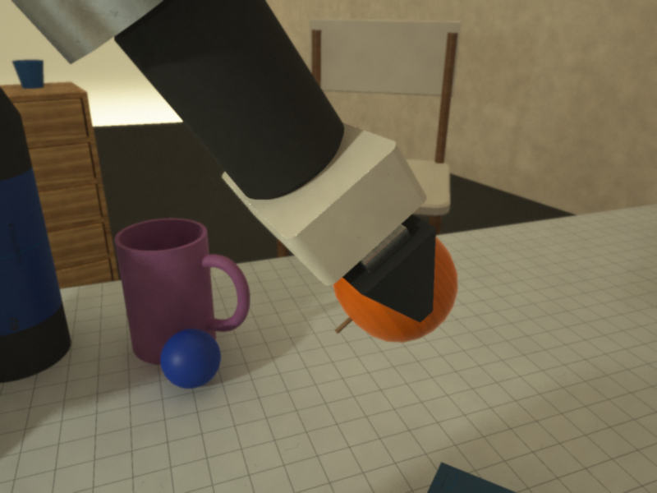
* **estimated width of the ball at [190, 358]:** 1.6in
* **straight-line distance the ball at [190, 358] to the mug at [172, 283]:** 2.3in
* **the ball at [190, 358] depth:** 14.1in
